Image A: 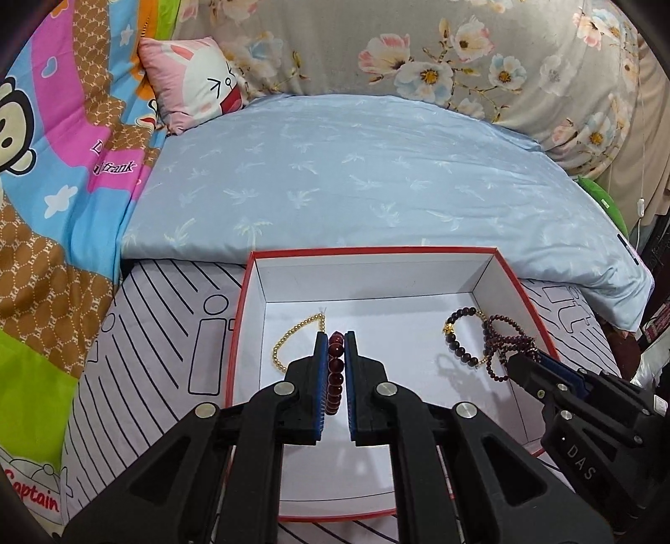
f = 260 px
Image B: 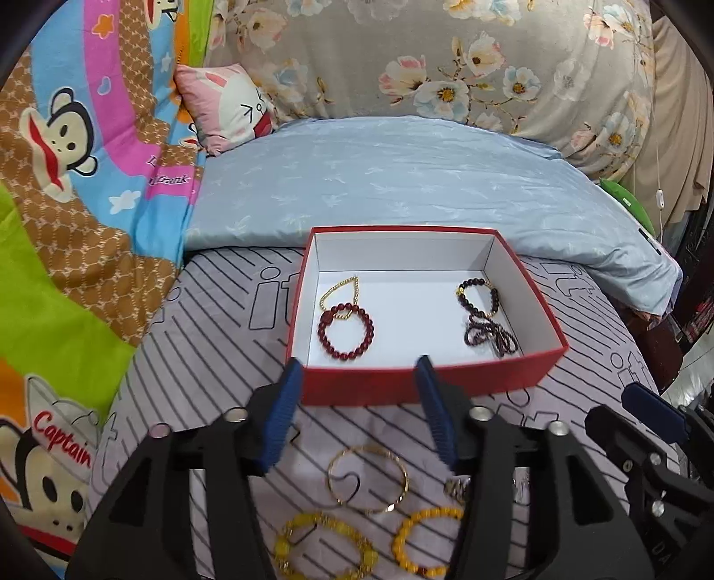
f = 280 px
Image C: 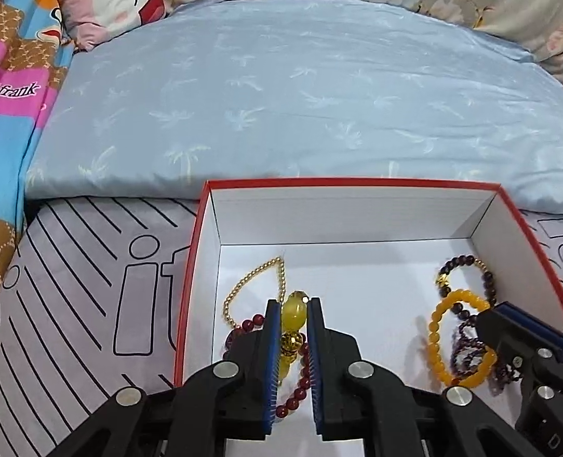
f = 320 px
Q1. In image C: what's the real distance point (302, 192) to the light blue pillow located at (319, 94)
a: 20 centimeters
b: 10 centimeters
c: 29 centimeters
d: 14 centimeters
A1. a

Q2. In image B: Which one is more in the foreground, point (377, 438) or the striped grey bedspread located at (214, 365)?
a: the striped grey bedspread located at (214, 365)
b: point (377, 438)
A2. b

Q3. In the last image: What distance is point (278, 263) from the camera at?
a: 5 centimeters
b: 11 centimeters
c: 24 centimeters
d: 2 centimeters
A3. c

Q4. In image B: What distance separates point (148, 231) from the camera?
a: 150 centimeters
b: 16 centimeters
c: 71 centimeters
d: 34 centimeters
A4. d

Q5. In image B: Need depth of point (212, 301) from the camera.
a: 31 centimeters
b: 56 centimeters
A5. a

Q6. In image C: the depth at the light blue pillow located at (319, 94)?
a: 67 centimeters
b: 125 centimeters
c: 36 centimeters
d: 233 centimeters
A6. c

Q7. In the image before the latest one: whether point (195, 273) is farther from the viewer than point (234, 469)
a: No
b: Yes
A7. b

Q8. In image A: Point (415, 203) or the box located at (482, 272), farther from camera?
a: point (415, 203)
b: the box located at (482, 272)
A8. a

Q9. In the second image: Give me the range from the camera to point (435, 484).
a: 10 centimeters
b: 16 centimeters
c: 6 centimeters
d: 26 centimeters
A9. b

